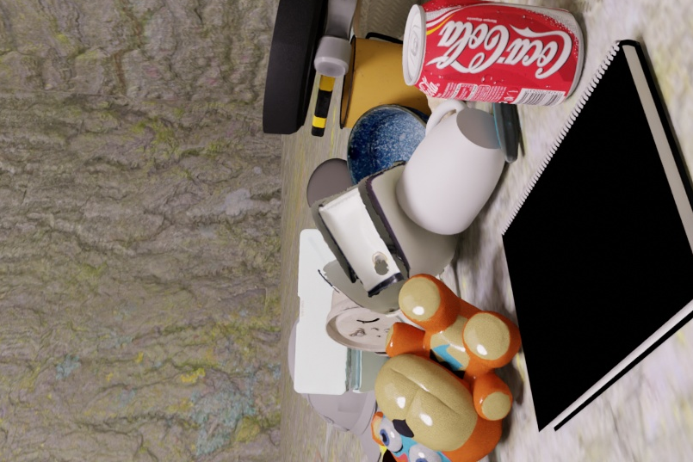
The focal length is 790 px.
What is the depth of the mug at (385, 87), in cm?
84.8
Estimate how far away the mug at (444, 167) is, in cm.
64.0
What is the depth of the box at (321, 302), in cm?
97.4
